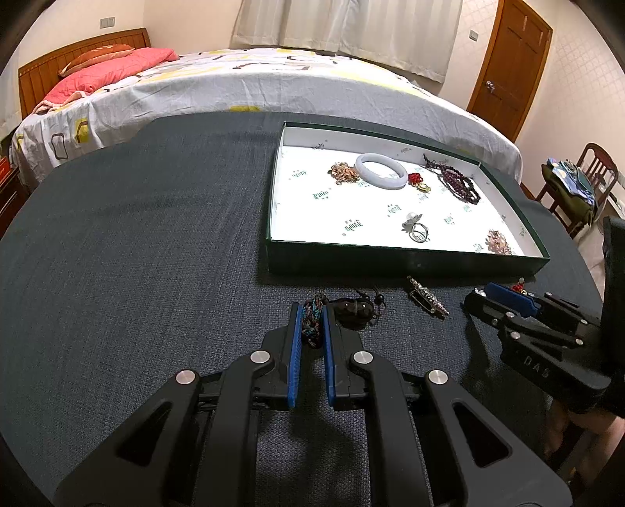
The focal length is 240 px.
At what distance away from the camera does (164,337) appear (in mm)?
125

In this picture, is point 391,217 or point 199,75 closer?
point 391,217

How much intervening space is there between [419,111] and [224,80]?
463mm

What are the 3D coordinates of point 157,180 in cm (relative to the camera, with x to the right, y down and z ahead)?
(-17.6, -8.1, 22.3)

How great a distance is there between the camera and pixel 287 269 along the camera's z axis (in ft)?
0.537

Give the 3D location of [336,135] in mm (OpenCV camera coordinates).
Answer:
(31, -154, 292)

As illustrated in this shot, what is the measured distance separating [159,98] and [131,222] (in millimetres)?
473

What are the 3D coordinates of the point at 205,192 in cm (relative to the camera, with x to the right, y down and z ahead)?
(-10.6, -5.9, 21.7)

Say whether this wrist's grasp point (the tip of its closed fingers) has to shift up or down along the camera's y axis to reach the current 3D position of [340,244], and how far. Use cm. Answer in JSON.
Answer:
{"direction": "up", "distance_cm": 3.9}

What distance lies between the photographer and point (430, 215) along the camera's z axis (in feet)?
0.798

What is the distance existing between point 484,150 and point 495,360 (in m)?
0.624

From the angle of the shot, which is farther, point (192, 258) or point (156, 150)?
point (156, 150)

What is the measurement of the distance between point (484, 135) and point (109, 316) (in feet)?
2.657

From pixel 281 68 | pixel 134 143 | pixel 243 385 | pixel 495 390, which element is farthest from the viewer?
pixel 281 68

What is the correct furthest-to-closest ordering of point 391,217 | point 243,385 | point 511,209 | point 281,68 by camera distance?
1. point 281,68
2. point 511,209
3. point 391,217
4. point 243,385

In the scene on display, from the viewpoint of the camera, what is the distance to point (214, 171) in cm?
24.3

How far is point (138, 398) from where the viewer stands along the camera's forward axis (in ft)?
0.313

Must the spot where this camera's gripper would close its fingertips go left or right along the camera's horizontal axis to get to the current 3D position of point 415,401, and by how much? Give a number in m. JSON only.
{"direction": "right", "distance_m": 0.033}

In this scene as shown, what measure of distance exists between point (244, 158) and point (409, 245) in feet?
0.684

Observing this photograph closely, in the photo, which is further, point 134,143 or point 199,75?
point 199,75

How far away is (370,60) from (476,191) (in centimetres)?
167.3

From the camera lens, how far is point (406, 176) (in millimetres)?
268

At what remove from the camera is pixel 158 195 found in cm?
20.7

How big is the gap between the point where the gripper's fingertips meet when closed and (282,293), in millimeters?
37

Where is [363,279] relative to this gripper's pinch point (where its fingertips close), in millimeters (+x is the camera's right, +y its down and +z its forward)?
(38, -14, 47)

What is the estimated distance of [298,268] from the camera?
0.163 metres

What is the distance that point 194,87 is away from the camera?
41.9cm
